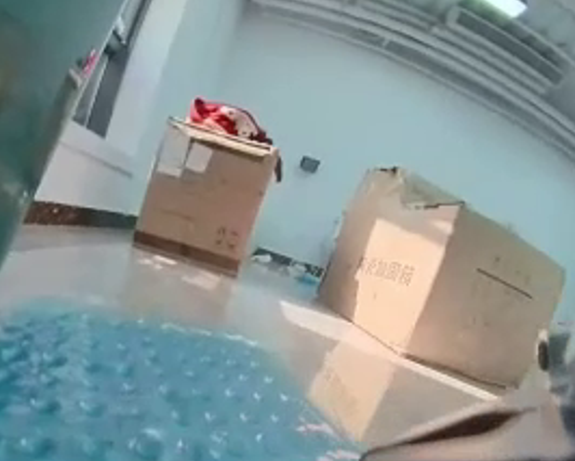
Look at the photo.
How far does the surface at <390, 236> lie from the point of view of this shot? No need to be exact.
Around 1.18 m.
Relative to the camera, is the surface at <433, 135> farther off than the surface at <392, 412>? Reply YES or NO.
YES.
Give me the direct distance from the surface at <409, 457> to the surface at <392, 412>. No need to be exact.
Around 0.38 m.
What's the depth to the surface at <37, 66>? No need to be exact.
Around 0.32 m.
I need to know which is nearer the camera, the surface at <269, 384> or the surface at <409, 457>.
The surface at <409, 457>.
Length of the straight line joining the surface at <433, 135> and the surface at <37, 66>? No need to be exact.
Around 3.88 m.
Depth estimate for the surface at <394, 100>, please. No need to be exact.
Around 3.58 m.
